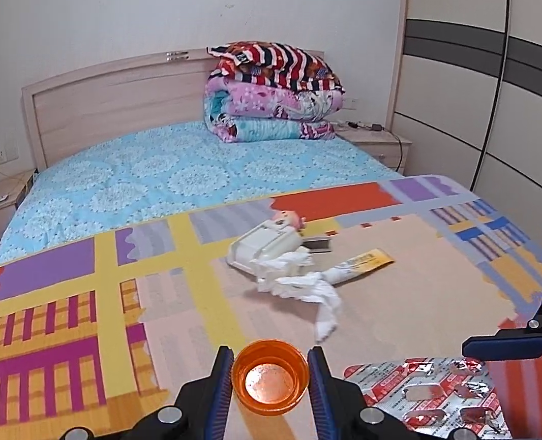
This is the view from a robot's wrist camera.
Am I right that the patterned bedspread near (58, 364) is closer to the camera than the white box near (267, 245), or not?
Yes.

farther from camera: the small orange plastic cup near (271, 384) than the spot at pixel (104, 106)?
No.

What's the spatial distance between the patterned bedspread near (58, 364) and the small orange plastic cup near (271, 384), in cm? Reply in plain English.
The distance separating the patterned bedspread near (58, 364) and the small orange plastic cup near (271, 384) is roughly 18.9 cm.

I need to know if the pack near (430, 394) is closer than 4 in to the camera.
No.

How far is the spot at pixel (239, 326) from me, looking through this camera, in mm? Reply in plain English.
The camera sees the spot at pixel (239, 326) at a depth of 231 mm.

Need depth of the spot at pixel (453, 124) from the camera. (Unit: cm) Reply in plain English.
Looking through the camera, the spot at pixel (453, 124) is about 172.9 cm away.

